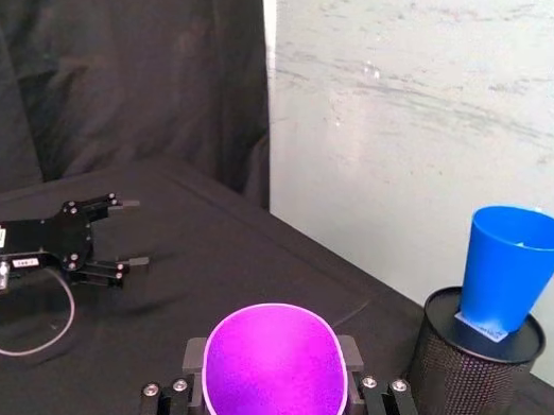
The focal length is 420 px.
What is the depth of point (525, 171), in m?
0.59
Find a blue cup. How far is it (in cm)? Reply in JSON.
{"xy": [518, 249], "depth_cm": 26.9}
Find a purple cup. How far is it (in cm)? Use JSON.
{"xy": [275, 372], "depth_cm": 16.8}
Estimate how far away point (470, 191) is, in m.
0.67
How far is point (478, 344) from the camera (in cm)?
30.1
